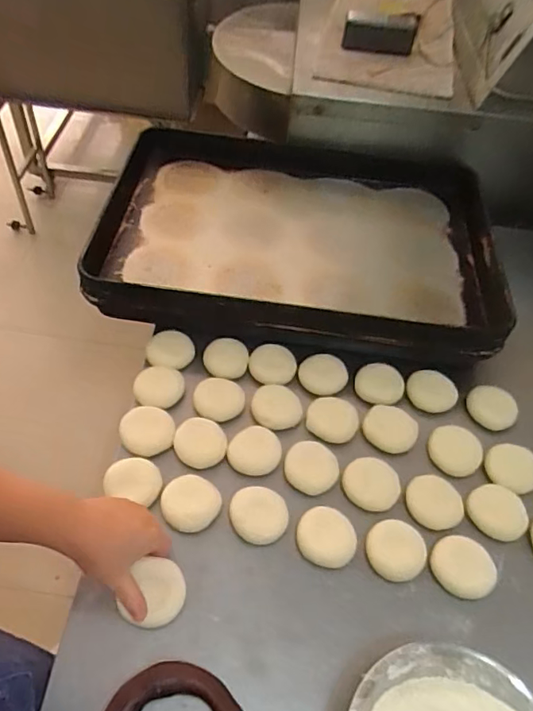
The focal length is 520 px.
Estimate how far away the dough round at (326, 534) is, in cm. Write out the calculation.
Edge pixels: (325, 506), (326, 568)
Physical size ≈ 6.9 cm
Size in pixels = sqrt((326 - 325)^2 + (568 - 506)^2) = 62 px
Distance from the camera = focal length * physical size / size in pixels = 520 * 6.9 / 62 = 57.9 cm
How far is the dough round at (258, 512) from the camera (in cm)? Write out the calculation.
Edge pixels: (228, 515), (288, 515)
Physical size ≈ 6.8 cm
Size in pixels = 288 - 228 = 60 px
Distance from the camera = focal length * physical size / size in pixels = 520 * 6.8 / 60 = 58.9 cm
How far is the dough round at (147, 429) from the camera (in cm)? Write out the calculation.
Edge pixels: (118, 431), (175, 431)
Physical size ≈ 7.1 cm
Size in pixels = 175 - 118 = 57 px
Distance from the camera = focal length * physical size / size in pixels = 520 * 7.1 / 57 = 64.8 cm
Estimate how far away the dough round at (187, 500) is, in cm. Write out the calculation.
Edge pixels: (159, 503), (222, 503)
Physical size ≈ 7.2 cm
Size in pixels = 222 - 159 = 63 px
Distance from the camera = focal length * physical size / size in pixels = 520 * 7.2 / 63 = 59.4 cm
